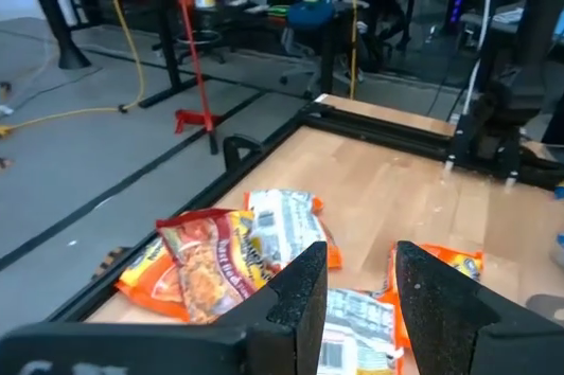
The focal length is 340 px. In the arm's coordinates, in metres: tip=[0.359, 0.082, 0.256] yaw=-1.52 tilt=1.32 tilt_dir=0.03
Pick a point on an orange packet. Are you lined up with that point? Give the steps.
Orange packet: at (147, 284)
Spot straight below the gripper: below the image
Offset right in the image ≈ -0.190 m
Offset up in the image ≈ 0.168 m
Image right, in the arm's axes = (cos(yaw), sin(yaw)) = (cos(-1.52), sin(-1.52)) = (0.051, -0.999)
Image up, in the arm's axes = (-sin(yaw), cos(yaw)) = (0.999, 0.051)
Move = offset right × image right + offset up × image up = -0.190 × (0.051, -0.999) + 0.168 × (0.999, 0.051) = (0.158, 0.198) m
Goal = tip + move = (0.359, 0.082) + (0.158, 0.198) = (0.517, 0.280) m
Length of the move = √(0.158² + 0.198²) = 0.253 m
Lined up (within 0.02 m)? 0.253 ≥ 0.02, so no
